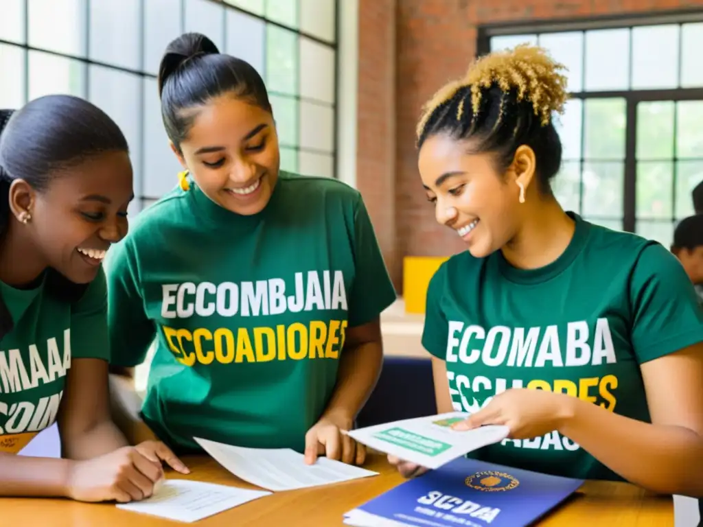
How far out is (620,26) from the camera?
18.9 feet

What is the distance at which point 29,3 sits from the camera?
317cm

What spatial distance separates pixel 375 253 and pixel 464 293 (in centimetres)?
23

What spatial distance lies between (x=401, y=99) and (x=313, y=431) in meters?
5.25

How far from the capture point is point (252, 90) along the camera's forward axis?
4.46 ft

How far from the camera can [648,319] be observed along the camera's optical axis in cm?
121

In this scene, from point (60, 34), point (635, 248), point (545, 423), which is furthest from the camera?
point (60, 34)

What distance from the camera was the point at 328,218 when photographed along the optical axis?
150 centimetres

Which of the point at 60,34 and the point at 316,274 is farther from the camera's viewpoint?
the point at 60,34

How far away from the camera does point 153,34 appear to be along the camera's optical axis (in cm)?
397

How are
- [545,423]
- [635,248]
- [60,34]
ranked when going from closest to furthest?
[545,423]
[635,248]
[60,34]

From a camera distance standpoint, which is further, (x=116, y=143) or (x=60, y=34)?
(x=60, y=34)

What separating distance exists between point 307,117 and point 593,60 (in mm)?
2165

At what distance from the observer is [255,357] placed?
141 cm

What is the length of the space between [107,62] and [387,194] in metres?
2.98

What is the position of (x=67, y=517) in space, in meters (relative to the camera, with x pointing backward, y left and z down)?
(-1.05, 0.38, 0.34)

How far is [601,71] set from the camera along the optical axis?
5.82 m

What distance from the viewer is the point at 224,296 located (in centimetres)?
142

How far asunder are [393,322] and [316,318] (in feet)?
10.2

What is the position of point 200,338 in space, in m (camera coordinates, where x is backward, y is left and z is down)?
(-1.42, 0.27, 0.13)

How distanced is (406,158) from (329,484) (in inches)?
207

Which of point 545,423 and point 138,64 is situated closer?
point 545,423

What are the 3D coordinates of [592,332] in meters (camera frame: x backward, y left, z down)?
(-1.25, -0.38, 0.11)
